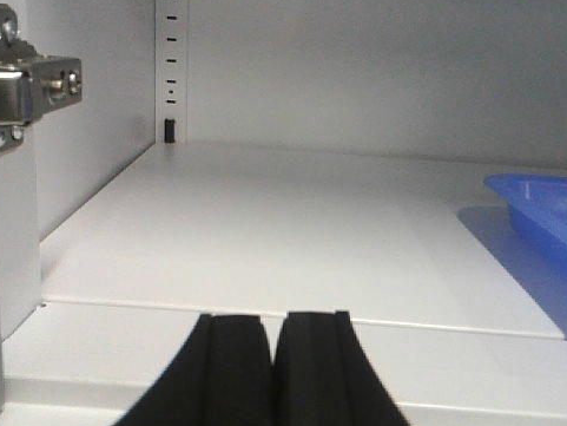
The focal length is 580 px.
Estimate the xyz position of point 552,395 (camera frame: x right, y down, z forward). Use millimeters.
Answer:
(96, 65, 212)

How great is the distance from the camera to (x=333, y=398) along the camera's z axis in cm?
8.8

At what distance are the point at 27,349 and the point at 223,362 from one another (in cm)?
14.1

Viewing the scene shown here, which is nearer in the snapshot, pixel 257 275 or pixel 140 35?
pixel 257 275

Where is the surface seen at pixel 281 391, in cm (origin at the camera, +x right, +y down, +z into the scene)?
(0.0, 2.7, 9.0)

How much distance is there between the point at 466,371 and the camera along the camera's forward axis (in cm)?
22.2

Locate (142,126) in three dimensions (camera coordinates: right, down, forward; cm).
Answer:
(-12.7, -7.8, 52.1)

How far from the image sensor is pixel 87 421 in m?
0.182

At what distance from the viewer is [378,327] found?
24.9 centimetres

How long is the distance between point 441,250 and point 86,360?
0.213 metres

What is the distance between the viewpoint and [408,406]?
199mm

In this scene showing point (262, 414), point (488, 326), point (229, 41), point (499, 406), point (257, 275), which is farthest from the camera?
point (229, 41)

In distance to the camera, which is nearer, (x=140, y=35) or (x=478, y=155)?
(x=140, y=35)

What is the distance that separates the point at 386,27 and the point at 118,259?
1.230 feet

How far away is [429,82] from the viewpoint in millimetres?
569

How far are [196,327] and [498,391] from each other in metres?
0.146

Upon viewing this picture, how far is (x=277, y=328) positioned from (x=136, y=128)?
12.11 inches

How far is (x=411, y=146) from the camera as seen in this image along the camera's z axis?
0.589 metres

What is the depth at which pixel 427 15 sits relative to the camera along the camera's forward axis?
0.551m

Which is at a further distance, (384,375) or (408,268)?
(408,268)

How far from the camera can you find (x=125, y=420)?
78 millimetres

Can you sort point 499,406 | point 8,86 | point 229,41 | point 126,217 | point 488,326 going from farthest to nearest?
point 229,41, point 126,217, point 488,326, point 499,406, point 8,86

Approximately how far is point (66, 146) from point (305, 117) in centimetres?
29.1
